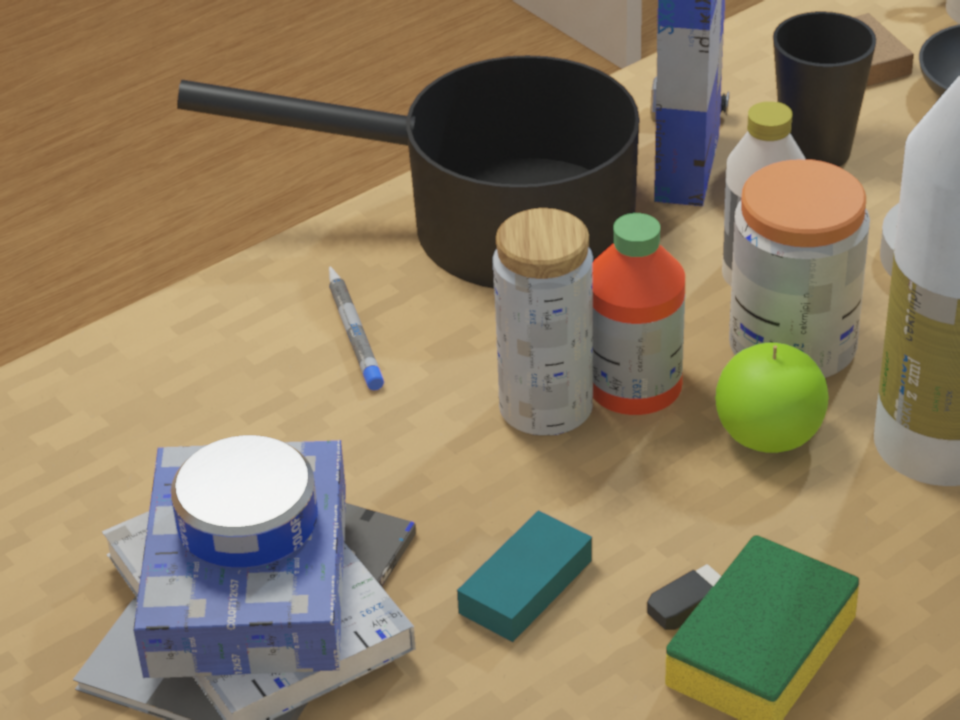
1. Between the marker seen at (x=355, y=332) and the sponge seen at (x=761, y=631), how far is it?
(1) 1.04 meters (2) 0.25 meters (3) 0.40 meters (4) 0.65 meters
3
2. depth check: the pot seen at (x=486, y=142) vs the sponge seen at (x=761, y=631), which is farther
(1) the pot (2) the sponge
1
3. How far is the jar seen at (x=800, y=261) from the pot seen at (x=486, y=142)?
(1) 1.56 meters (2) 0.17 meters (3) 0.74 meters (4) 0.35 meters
4
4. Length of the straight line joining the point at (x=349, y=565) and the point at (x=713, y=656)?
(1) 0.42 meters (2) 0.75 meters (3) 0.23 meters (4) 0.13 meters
3
